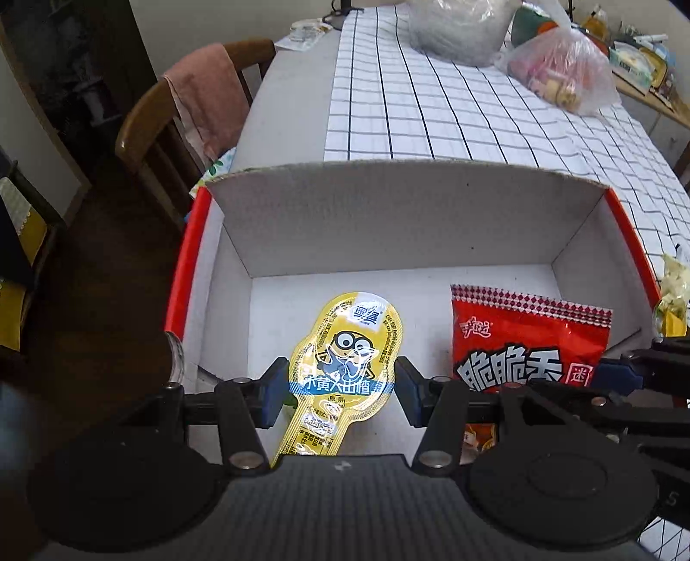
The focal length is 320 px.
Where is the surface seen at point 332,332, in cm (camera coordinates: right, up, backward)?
(-0.4, -2.3, -16.4)

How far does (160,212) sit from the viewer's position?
0.54 m

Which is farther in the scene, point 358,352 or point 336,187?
point 336,187

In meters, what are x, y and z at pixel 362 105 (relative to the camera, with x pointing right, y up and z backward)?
(0.029, 0.250, -0.392)

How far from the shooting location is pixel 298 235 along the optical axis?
223mm

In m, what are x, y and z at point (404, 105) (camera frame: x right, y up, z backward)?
(0.088, 0.251, -0.392)

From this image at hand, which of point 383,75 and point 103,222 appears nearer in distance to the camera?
point 383,75

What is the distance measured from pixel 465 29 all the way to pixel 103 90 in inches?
112.68

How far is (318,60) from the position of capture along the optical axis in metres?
0.48

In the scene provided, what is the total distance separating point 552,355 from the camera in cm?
13.6

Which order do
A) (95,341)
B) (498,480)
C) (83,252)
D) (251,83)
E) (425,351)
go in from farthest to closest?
1. (83,252)
2. (95,341)
3. (251,83)
4. (425,351)
5. (498,480)

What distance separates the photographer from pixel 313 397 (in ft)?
0.48

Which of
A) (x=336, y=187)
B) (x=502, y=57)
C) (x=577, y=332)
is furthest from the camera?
(x=502, y=57)

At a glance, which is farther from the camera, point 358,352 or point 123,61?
point 123,61

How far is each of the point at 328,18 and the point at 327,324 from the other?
2.621 ft

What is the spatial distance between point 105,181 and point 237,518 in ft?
6.99

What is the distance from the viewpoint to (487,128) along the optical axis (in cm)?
36.7

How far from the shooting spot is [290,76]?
1.480 ft

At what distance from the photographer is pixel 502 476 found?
0.159ft

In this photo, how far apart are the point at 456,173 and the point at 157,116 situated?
550mm

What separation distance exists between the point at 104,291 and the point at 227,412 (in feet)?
4.64

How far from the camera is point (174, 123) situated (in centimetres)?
54.1

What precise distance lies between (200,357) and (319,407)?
2.66 inches
